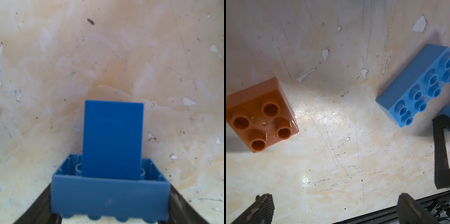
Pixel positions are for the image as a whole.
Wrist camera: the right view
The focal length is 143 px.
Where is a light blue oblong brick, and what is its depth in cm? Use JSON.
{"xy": [420, 85], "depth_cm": 11.7}
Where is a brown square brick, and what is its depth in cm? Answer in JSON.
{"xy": [259, 114], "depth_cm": 8.0}
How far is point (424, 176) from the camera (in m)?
0.274
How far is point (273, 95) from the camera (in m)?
0.078
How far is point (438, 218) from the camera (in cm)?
39.0
